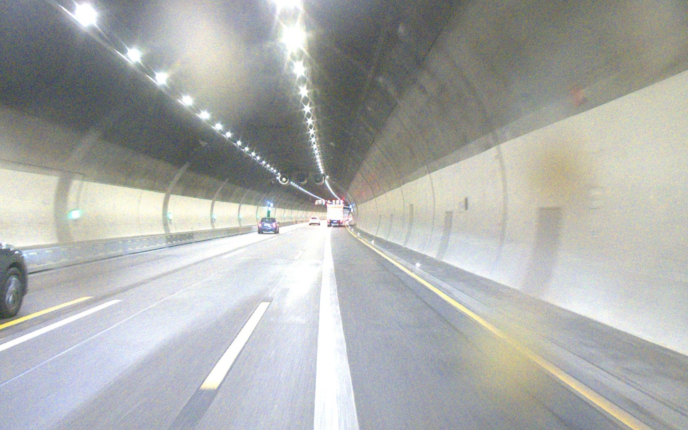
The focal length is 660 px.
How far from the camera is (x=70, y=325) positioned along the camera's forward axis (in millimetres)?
8748

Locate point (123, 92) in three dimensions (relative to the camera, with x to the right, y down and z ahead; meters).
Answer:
(-9.94, -5.28, 29.51)

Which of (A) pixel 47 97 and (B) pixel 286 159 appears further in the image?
(B) pixel 286 159

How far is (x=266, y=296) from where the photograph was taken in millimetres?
12268

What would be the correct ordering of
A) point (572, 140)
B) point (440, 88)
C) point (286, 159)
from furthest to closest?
point (286, 159) → point (440, 88) → point (572, 140)

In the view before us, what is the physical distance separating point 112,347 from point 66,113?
22352 mm

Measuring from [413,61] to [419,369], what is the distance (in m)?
12.3

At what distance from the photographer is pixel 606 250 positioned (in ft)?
31.5

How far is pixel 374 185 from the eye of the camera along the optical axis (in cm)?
5050

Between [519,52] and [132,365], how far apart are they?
27.2ft

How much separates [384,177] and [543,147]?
95.1 feet

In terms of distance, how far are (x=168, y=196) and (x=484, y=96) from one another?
133ft

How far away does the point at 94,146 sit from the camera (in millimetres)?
32336

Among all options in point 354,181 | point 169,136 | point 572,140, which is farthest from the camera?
point 354,181

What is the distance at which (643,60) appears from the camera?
807 cm

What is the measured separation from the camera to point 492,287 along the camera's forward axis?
44.0ft

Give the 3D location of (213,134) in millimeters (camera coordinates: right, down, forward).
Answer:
(-9515, -5592, 47757)

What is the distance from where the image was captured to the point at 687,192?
7613 millimetres

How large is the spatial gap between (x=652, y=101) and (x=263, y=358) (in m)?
5.59

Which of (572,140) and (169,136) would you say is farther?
(169,136)

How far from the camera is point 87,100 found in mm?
27511

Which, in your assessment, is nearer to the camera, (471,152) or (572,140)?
(572,140)

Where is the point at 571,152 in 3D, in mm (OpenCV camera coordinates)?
(3806, -997, 11007)
